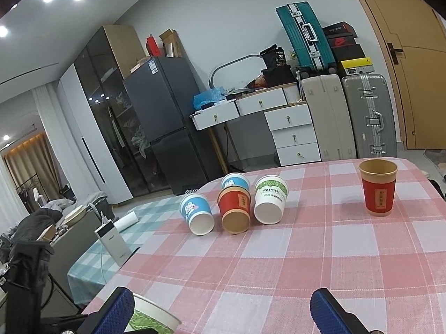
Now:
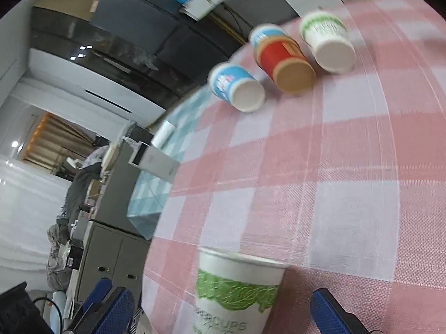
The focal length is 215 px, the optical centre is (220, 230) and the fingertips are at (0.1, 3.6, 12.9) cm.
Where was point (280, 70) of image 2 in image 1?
[228, 214]
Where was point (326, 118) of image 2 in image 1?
[244, 255]
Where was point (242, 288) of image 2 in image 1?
[153, 322]
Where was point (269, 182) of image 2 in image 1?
[193, 285]
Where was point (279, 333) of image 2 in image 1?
out of view
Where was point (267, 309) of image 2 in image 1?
out of view
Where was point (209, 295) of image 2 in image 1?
[134, 322]
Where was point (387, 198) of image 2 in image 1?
[262, 305]
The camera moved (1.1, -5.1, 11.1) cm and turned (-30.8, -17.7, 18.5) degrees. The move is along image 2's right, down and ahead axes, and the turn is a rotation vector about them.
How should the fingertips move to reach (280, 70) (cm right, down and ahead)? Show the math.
In image 1: (228, 214)
Lens distortion: too large to triangulate
Depth by eye ≈ 20.0 cm
Right of the camera ≈ 7.2 cm
Down from the camera ≈ -19.7 cm
Offset = (right, down, depth) - fingertips = (7.2, -19.7, 20.0) - (0.1, 3.6, 12.9) = (7.1, -23.3, 7.1) cm
Between the fingers? no
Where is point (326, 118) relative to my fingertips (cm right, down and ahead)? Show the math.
In image 1: (244, 255)
Lens distortion: too large to triangulate
Depth by eye ≈ 18.4 cm
Right of the camera ≈ 11.2 cm
Down from the camera ≈ -11.9 cm
Offset = (right, down, depth) - fingertips = (11.2, -11.9, 18.4) - (0.1, 3.6, 12.9) = (11.1, -15.5, 5.5) cm
Between the fingers? no
